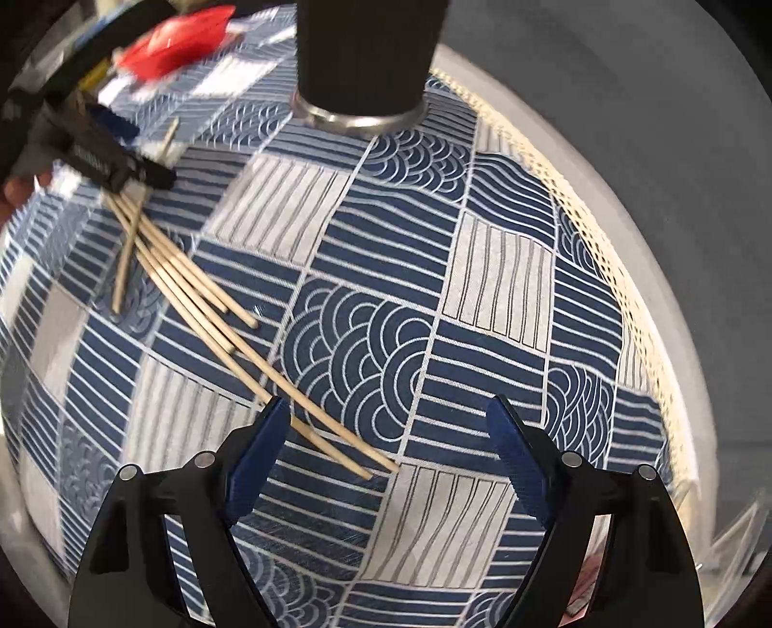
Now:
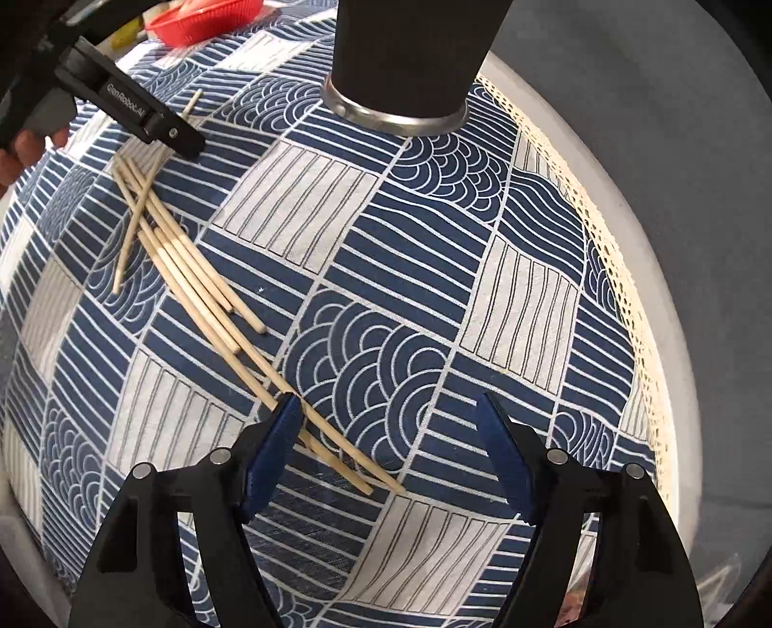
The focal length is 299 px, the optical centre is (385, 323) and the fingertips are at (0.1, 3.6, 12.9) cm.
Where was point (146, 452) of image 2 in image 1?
[160, 451]
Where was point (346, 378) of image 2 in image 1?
[339, 354]
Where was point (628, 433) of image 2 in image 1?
[627, 385]
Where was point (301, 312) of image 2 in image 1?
[292, 300]
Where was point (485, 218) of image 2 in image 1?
[452, 198]
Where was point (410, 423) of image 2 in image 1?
[404, 390]
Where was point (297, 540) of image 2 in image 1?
[310, 520]
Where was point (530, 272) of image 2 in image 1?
[502, 241]
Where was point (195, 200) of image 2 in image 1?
[185, 217]
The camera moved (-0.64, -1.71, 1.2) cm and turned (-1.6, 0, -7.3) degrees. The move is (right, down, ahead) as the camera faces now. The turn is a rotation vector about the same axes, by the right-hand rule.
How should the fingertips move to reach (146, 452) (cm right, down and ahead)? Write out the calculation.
Same point in image 1: (160, 451)
Lens distortion: too large to triangulate
Estimated depth ≈ 11.1 cm
Right of the camera ≈ -12.9 cm
Down from the camera ≈ 7.0 cm
Offset = (right, down, depth) - fingertips = (-12.9, 7.0, 11.1) - (0.1, 3.6, 12.9) = (-13.0, 3.4, -1.8) cm
Would closing now pinch that exact spot? no
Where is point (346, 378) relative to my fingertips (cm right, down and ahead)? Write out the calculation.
Same point in image 1: (339, 354)
Lens distortion: small
With the camera's turn undone = (339, 354) rotated by (1.6, 0, 7.3) degrees = (336, 340)
Parallax in y = 340 - 378 = -38 px
Pixels from centre = 340 - 323 = 17 px
Depth = (focal length * move down - pixels from centre * move ahead) / parallax = (299 * (-1.71) - 17 * 1.2) / (-38) = (-511.29 - 20.4) / (-38) = -531.69 / (-38) = 14.0 cm
Right of the camera = (x - centre x) * depth / focal length = (346 - 385) * 14.0 / 299 = -1.8 cm
Down from the camera = (y - centre y) * depth / focal length = (378 - 323) * 14.0 / 299 = 2.6 cm
Offset = (right, down, depth) - fingertips = (-1.8, 2.6, 14.0) - (0.1, 3.6, 12.9) = (-1.9, -1.0, 1.1) cm
Would closing now pinch that exact spot? maybe
